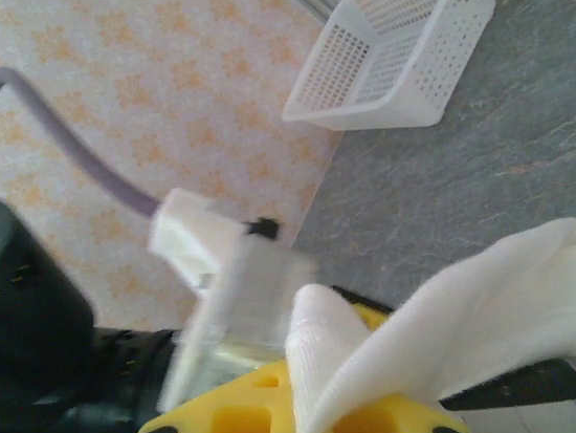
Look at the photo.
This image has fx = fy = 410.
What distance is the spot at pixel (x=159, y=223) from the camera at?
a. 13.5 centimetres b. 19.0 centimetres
a
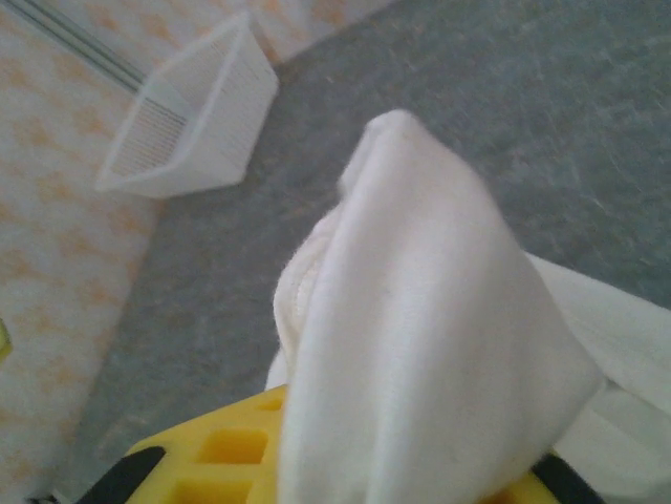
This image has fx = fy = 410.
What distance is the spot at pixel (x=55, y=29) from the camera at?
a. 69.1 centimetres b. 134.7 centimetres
a
